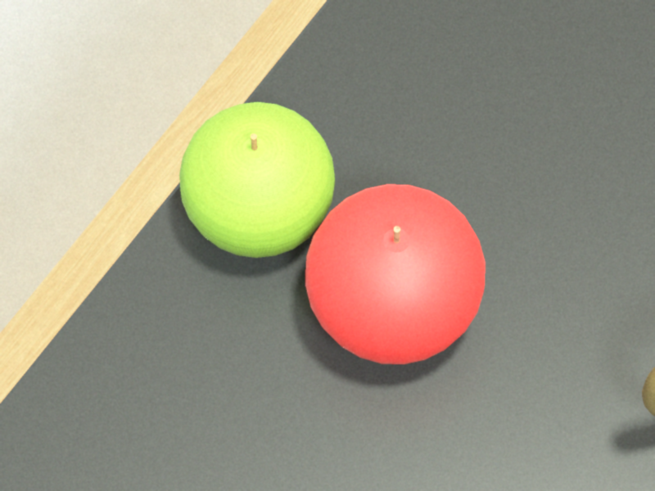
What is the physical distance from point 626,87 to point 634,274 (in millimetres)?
84

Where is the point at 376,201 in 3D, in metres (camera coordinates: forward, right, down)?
(0.993, 0.019, -0.017)

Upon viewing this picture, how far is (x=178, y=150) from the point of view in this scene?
2122 millimetres

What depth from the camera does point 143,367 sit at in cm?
103.1

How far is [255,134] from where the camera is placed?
0.997 metres

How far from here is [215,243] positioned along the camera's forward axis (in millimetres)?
1025

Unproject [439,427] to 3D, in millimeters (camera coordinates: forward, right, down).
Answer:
(1019, 44, 71)

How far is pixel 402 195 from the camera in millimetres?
995

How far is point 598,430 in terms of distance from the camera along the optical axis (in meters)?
1.018

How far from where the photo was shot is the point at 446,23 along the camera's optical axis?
109.3 cm

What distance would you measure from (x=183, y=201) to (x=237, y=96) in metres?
1.120

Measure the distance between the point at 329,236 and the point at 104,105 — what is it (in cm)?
100.3

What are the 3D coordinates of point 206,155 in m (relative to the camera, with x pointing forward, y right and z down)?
(1.011, -0.047, -0.035)

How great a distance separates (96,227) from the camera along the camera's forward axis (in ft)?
6.871

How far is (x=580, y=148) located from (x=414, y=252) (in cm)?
12.1

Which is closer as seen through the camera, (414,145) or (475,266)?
(475,266)

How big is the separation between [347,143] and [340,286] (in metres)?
0.103

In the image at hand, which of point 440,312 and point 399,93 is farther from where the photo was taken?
point 399,93

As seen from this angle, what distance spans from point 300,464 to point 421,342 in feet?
0.233

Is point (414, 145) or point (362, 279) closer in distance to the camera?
point (362, 279)

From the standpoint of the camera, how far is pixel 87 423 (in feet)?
3.350
